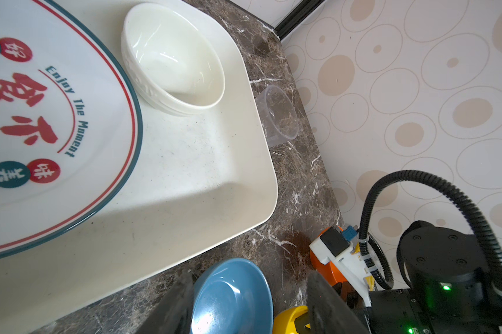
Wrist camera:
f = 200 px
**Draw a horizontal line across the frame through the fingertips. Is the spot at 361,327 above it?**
No

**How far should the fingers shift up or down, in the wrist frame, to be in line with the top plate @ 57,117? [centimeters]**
Up by 5.3 cm

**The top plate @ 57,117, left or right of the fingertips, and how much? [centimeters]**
Left by 15.9 cm

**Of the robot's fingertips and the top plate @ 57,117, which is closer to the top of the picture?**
The top plate @ 57,117

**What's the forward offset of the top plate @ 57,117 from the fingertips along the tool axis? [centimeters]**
10.7 cm

